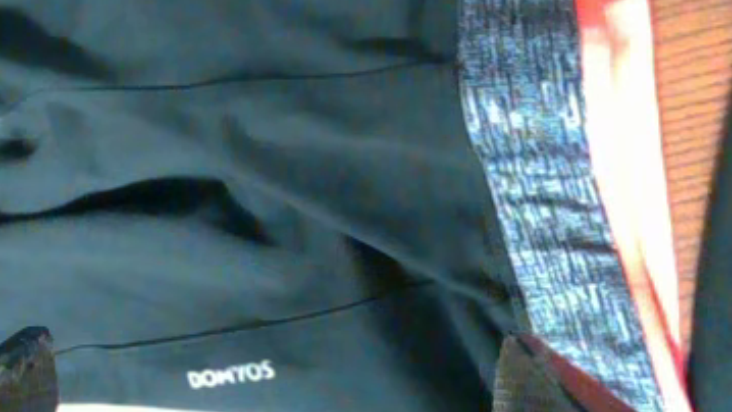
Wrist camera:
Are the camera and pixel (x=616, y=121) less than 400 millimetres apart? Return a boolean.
True

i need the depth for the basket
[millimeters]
Not in frame.

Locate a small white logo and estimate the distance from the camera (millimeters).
(x=233, y=376), 283 millimetres

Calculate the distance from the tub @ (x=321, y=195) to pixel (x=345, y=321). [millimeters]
No tub in this image.

